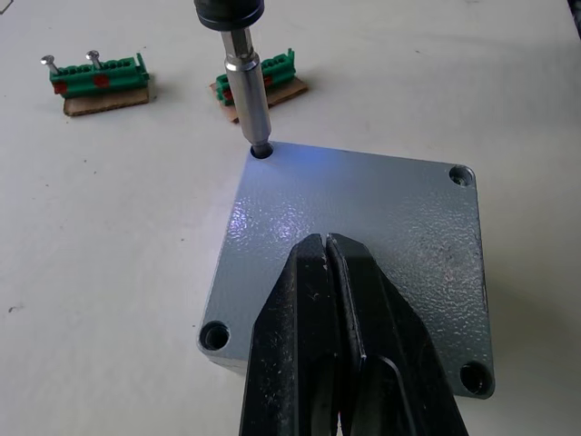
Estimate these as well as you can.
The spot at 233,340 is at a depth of 0.090 meters.
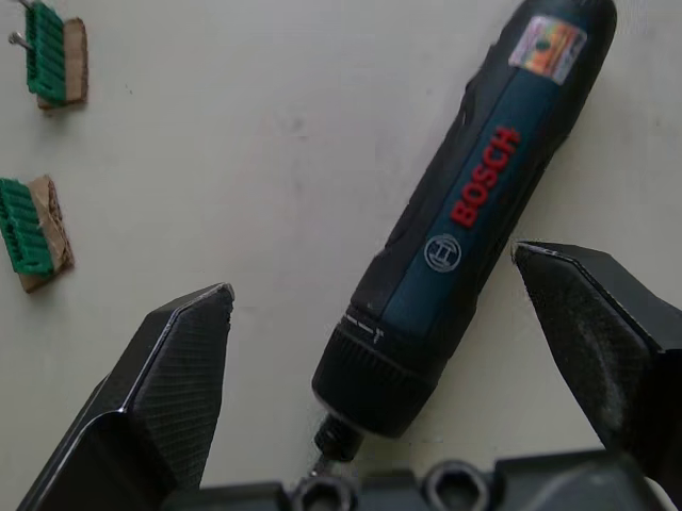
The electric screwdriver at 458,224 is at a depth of 0.125 meters.
